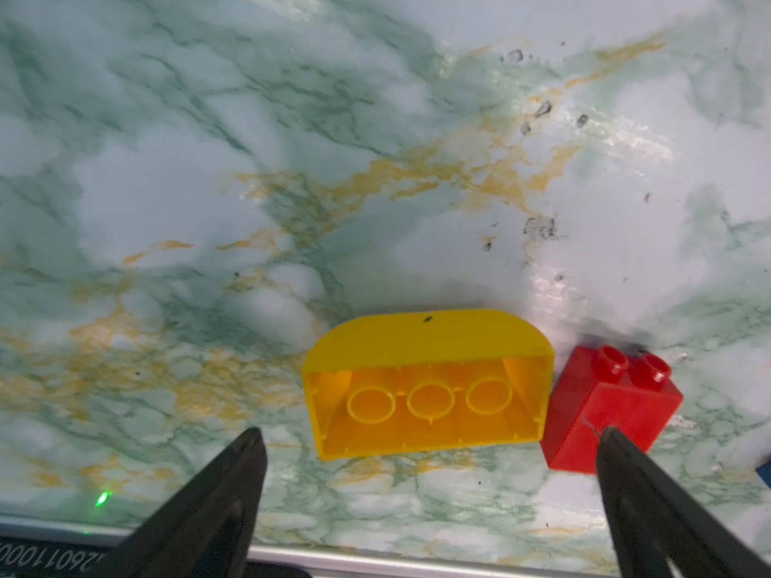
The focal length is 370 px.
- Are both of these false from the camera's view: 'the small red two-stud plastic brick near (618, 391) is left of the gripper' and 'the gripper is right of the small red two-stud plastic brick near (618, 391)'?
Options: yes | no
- yes
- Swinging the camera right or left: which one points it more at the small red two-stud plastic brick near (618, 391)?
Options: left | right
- right
